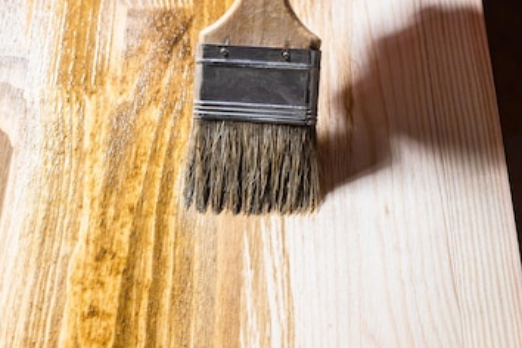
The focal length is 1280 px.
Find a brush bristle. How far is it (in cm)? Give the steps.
Position in the image: (251, 167)
Opposite edges: (186, 164), (317, 171)
Apparent size = sqrt((317 - 186)^2 + (171 - 164)^2) = 131 px
Real size ≈ 6.4 cm
Distance = focal length * real size / apparent size = 1280 * 6.4 / 131 = 62.5 cm
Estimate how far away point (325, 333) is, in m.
0.598
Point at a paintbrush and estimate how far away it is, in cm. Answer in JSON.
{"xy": [258, 65], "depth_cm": 62.0}
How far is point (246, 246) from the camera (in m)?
0.622
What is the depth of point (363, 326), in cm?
59.9
